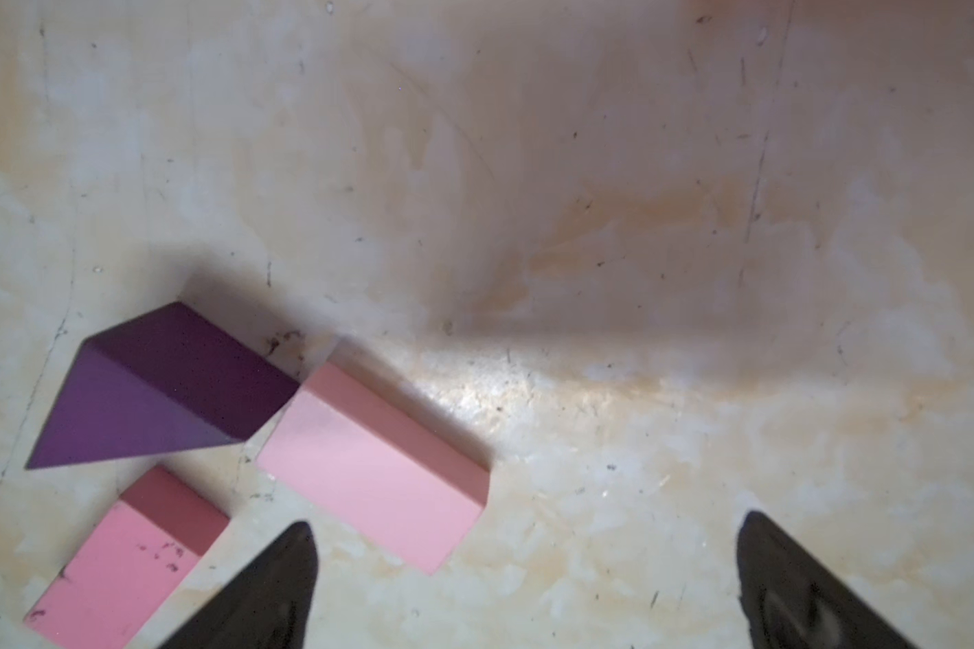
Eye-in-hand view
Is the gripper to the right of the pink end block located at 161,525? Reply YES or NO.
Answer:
YES
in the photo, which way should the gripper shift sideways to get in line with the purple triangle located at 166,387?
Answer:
left
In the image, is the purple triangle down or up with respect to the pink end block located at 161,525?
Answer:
up
